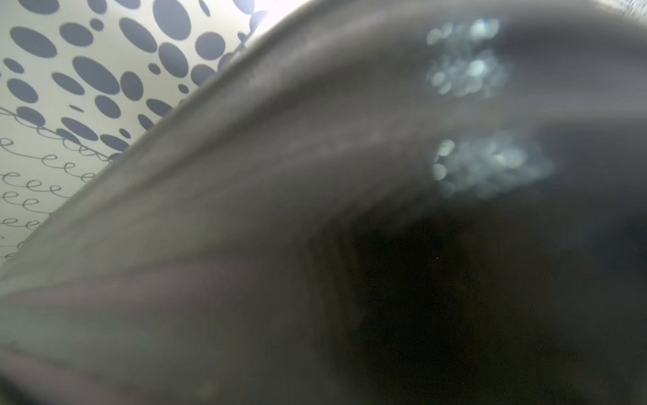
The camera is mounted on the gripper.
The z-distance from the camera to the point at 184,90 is 7 inches.
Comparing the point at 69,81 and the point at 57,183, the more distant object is the point at 57,183.
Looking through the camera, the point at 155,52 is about 6 inches away.
